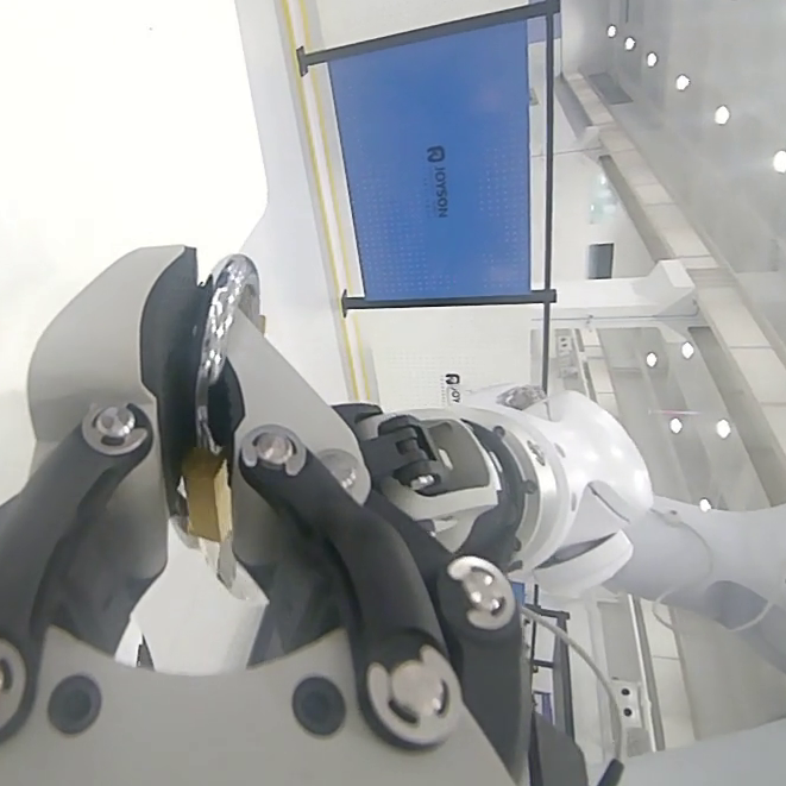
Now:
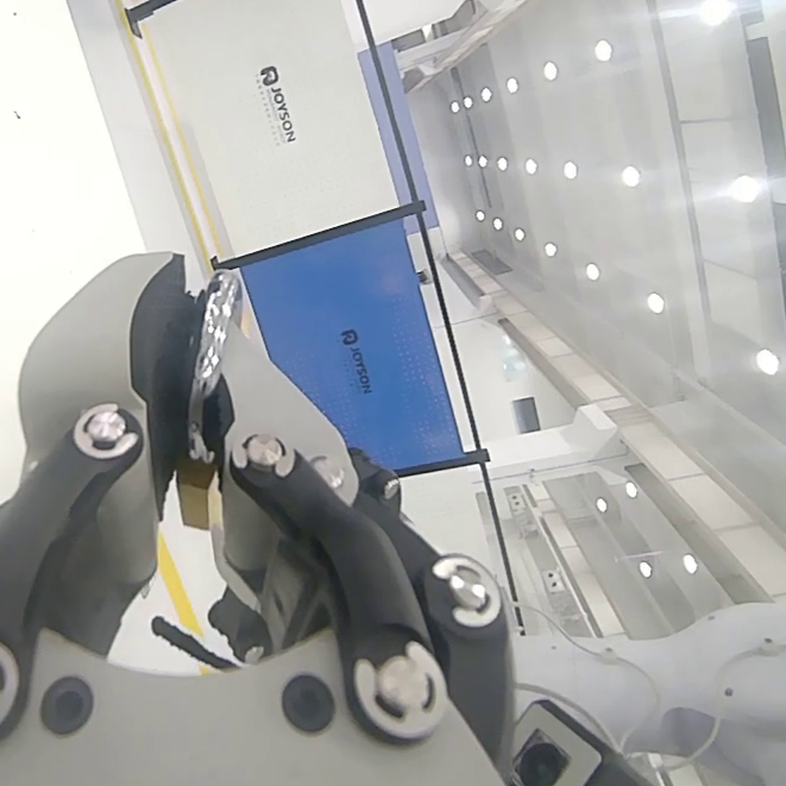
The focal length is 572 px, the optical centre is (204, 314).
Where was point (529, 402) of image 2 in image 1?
[607, 248]
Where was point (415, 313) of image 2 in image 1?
[516, 136]
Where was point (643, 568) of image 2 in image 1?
[674, 424]
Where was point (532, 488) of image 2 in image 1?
[584, 333]
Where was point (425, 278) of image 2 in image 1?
[535, 98]
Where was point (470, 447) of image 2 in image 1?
[538, 286]
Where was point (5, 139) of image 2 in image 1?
out of view
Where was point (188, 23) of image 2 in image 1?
out of view
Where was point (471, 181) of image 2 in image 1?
out of view
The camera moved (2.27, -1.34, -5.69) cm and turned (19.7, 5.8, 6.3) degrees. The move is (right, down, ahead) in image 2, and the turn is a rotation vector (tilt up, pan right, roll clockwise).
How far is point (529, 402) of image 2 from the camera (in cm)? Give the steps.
Same point in image 1: (607, 248)
Lens distortion: too large to triangulate
Estimated depth ≈ 766.4 cm
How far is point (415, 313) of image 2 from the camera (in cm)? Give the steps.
Same point in image 1: (516, 136)
Lens distortion: small
Without the rotation = (516, 136) rotated by (-19.7, -5.8, -6.3) degrees = (422, 315)
Shift in x = 422 - 415 = 7 px, too small to triangulate
Estimated depth ≈ 304.0 cm
